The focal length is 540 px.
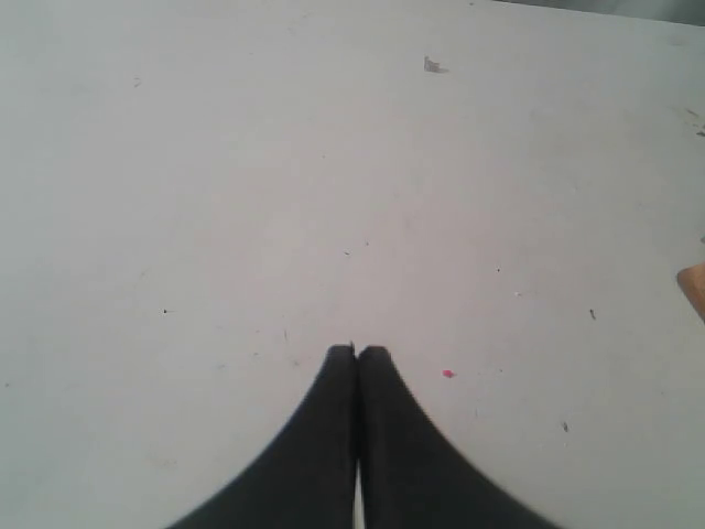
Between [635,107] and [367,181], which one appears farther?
[635,107]

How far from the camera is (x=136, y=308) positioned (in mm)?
282

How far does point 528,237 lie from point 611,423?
4.99 inches

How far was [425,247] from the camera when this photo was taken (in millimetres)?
333

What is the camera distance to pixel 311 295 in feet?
0.975

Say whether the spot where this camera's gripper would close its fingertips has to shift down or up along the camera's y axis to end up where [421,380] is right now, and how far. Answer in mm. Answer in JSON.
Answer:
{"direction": "down", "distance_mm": 36}

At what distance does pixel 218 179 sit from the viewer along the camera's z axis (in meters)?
0.367

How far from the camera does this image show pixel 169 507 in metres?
0.214

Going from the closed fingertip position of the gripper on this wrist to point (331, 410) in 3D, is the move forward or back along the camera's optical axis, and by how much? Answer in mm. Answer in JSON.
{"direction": "back", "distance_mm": 31}

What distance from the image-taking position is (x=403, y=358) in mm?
272

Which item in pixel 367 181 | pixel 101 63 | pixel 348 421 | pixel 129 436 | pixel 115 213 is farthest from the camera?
pixel 101 63

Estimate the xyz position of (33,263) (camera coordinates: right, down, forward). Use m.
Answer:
(-0.174, 0.013, 0.300)

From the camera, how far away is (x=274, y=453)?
0.077 meters

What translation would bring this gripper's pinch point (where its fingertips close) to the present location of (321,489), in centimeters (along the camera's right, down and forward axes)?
(-0.5, -0.1, -5.3)

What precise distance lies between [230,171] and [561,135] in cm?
26.6

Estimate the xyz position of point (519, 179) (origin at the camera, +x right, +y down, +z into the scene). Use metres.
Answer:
(0.122, -0.044, 0.394)

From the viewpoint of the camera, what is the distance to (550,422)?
254mm

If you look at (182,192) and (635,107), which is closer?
(182,192)

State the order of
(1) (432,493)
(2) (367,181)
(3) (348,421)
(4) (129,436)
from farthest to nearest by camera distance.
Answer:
(2) (367,181)
(4) (129,436)
(3) (348,421)
(1) (432,493)

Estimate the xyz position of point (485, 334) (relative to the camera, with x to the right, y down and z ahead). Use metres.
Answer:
(0.071, 0.050, 0.287)

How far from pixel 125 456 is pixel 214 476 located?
38mm

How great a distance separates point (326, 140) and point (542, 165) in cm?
16.3

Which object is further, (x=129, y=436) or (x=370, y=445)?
(x=129, y=436)

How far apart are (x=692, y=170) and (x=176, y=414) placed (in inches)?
15.94

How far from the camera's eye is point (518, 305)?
30.4 centimetres

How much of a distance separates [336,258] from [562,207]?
0.166 metres

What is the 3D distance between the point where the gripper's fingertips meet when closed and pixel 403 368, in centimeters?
15.3
